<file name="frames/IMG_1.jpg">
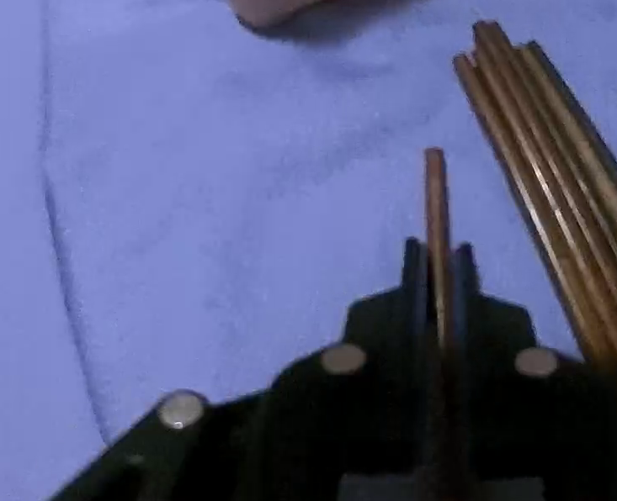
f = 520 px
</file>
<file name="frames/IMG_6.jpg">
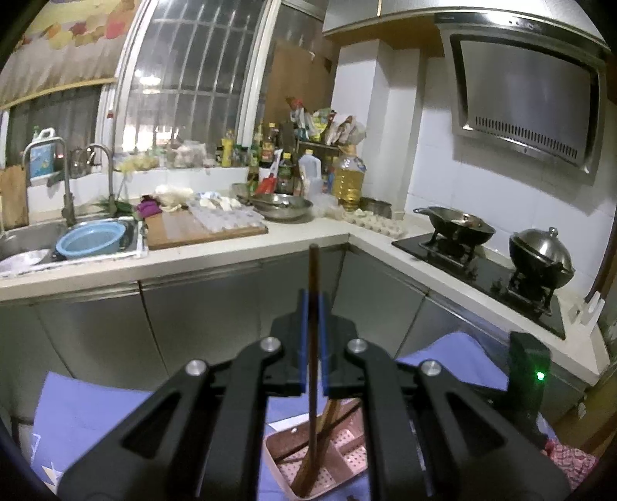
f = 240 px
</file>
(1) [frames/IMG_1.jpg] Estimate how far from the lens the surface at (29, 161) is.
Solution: ~0.153 m.
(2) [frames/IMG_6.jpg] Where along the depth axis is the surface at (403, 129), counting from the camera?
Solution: ~1.120 m.
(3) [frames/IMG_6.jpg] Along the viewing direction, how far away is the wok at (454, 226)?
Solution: ~0.737 m.
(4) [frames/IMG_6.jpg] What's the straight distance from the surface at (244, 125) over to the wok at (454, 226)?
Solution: ~1.083 m.
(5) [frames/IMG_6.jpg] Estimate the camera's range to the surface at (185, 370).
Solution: ~0.066 m.
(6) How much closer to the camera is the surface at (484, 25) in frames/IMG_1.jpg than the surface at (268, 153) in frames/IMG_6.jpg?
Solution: 1.035 m.
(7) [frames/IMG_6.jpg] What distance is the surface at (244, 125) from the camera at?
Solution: ~1.100 m.
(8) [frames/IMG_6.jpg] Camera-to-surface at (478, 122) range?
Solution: ~0.754 m.
